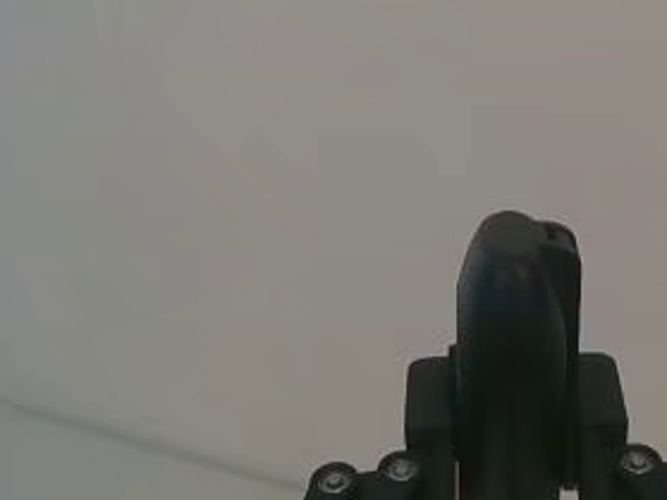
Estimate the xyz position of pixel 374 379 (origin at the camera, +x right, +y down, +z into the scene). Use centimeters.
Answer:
(2.9, 8.7, 64.0)

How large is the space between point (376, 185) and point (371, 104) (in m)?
0.052

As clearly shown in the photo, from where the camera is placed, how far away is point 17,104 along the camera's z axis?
72.5cm

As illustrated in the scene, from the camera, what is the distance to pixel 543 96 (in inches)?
20.87

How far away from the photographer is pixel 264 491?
0.673m

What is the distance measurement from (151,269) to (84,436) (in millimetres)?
142

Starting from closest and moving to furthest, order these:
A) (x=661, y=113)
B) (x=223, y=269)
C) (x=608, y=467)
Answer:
1. (x=608, y=467)
2. (x=661, y=113)
3. (x=223, y=269)

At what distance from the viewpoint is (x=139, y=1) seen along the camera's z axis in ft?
2.130

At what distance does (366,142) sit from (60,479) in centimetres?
32.3

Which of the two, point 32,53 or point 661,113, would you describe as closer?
point 661,113

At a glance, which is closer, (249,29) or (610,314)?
(610,314)

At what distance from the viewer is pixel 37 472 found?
69.9cm

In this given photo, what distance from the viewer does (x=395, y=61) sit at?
1.868 feet

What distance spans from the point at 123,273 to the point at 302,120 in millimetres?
199

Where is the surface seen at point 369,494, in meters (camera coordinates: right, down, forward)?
(0.006, 0.038, 0.149)

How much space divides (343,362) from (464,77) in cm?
21.5

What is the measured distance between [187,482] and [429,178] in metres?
0.280

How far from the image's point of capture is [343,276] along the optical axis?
0.629 meters

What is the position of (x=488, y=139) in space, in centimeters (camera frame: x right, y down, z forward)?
(9.3, -6.6, 55.4)

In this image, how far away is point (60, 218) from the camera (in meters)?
0.736

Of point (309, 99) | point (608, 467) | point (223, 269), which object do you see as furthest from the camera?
point (223, 269)

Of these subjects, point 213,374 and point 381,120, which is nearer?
point 381,120

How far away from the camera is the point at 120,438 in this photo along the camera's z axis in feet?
2.453
